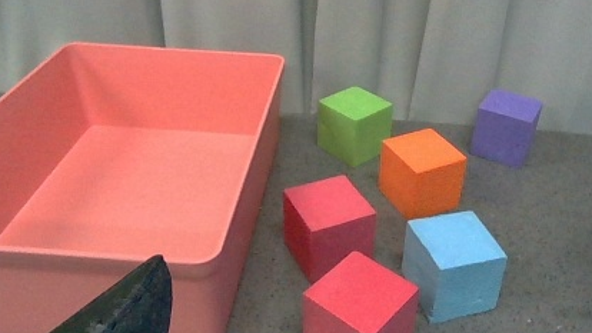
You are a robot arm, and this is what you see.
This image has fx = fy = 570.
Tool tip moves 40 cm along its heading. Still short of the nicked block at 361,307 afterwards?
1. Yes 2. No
2
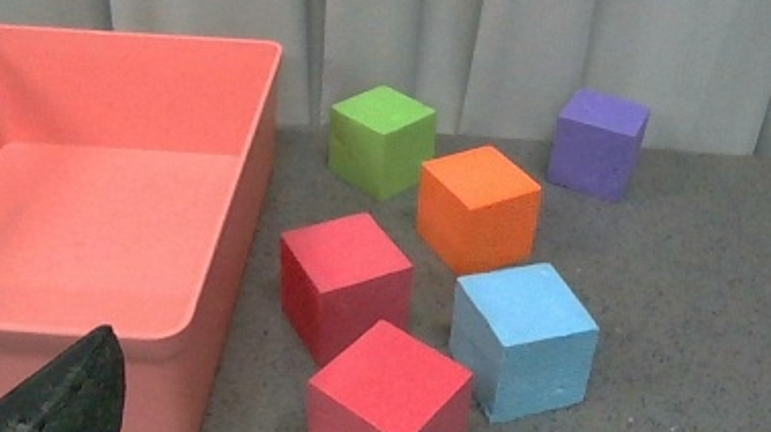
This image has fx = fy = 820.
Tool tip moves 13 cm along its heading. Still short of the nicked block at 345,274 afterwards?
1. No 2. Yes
2
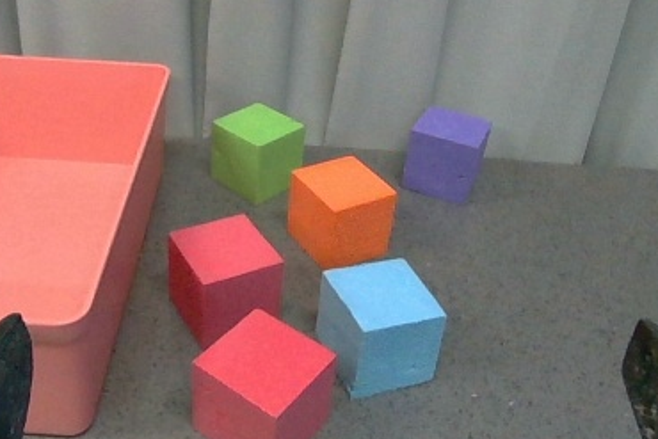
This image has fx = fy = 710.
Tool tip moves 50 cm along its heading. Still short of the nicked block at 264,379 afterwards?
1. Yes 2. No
2
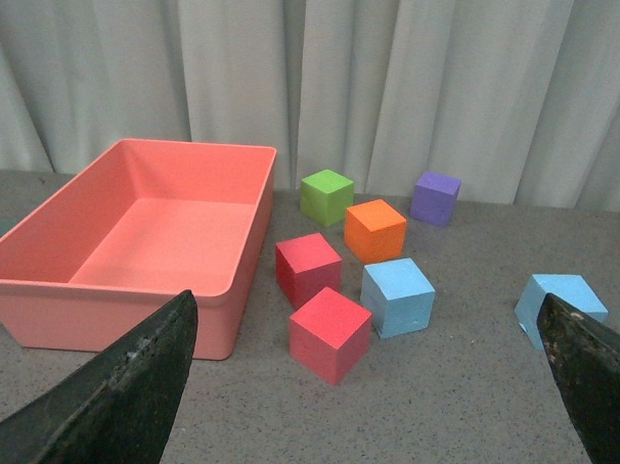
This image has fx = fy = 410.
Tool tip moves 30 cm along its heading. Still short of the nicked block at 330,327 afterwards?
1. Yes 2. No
2
